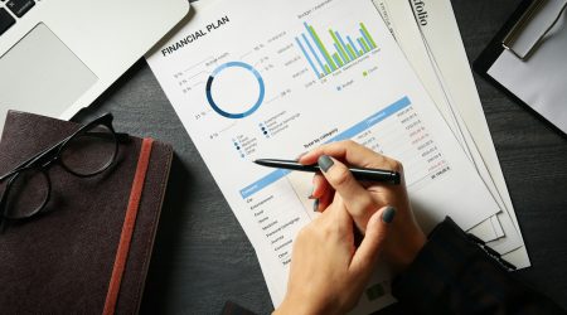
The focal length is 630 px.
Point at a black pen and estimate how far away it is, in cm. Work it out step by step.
Pixel: (355, 170)
Edge pixels: (255, 161), (400, 178)
Size in pixels = √((400 − 255)² + (178 − 161)²) = 146 px
Physical size ≈ 13.7 cm
Distance from the camera = focal length × physical size / size in pixels = 630 × 13.7 / 146 = 59.1 cm
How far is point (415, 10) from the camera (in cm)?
67.0
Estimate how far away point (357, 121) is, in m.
0.661
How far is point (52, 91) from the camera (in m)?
0.650
